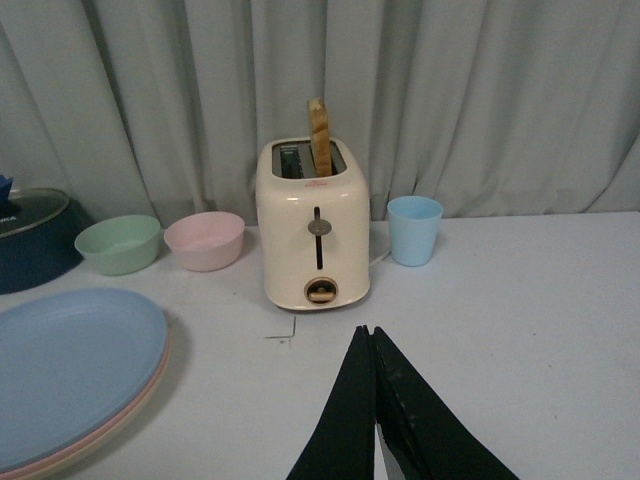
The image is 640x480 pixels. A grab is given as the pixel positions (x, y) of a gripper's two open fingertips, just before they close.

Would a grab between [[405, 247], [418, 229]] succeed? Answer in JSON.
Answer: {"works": true}

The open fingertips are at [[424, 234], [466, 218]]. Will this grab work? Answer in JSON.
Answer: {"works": false, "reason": "finger_hits_object"}

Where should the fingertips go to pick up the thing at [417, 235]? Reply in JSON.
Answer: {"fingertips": [[379, 231], [444, 239]]}

